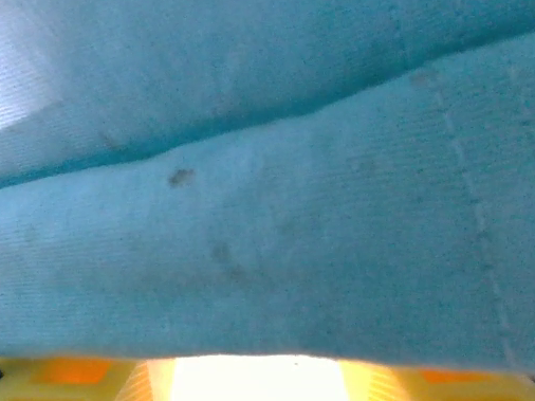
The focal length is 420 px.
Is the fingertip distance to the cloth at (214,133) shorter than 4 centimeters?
no
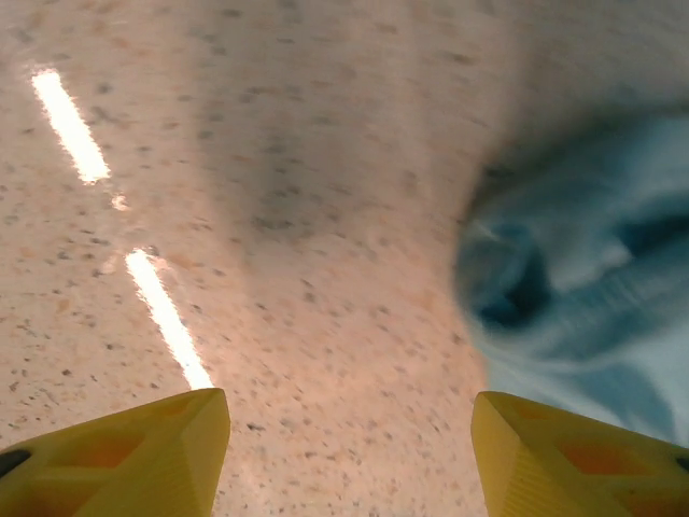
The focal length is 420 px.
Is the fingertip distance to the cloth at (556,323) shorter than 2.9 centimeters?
no
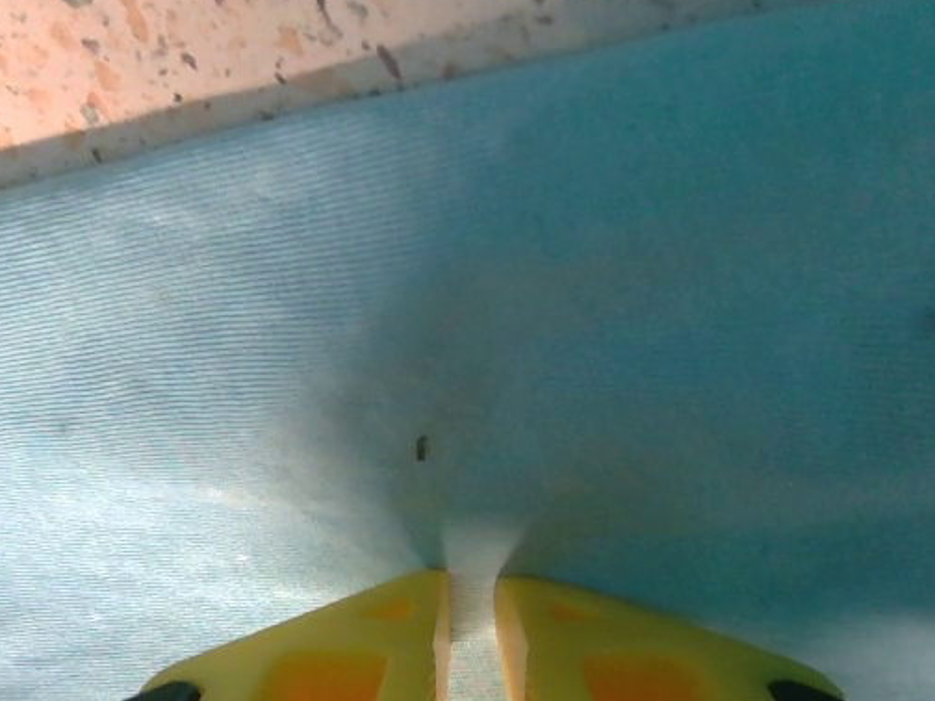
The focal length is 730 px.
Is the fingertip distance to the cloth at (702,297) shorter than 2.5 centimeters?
no
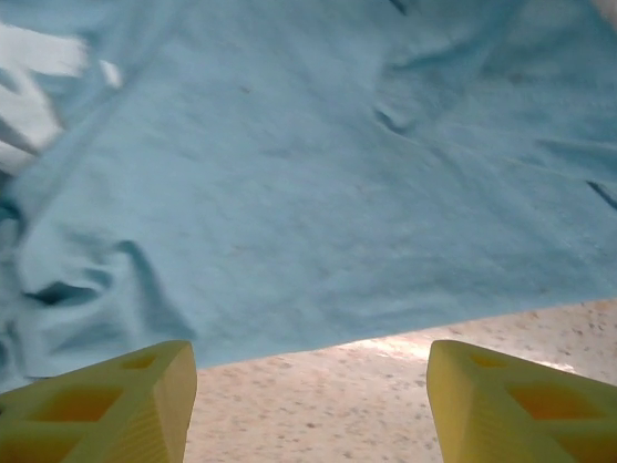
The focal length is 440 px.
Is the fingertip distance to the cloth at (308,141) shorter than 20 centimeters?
yes
